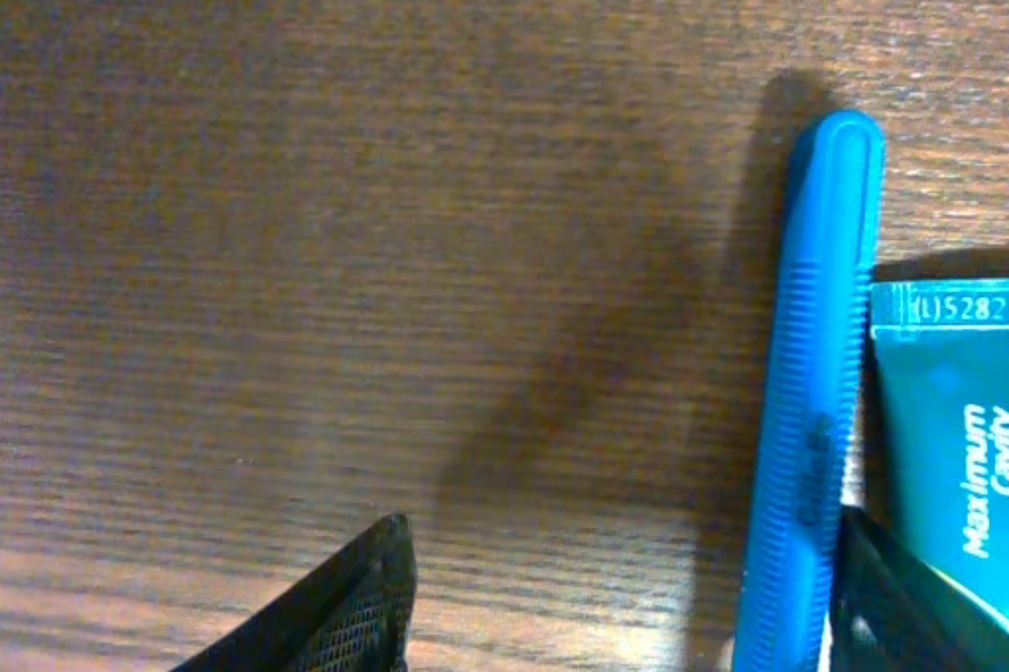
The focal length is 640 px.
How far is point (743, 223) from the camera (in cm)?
9.3
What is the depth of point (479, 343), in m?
0.098
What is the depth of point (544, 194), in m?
0.095
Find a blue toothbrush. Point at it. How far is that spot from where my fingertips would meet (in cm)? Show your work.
Where the fingertips would meet: pixel (593, 550), depth ≈ 9.5 cm
Blue toothbrush: pixel (840, 152), depth ≈ 8.3 cm
Ahead = object depth − fingertip depth = 8.3 − 9.5 = -1.2 cm
Right of the fingertips ≈ 3.2 cm
Down from the fingertips ≈ -5.6 cm
Straight-line distance = √(ahead² + right² + down²) = √((-1.2)² + 3.2² + (-5.6)²) = 6.6 cm
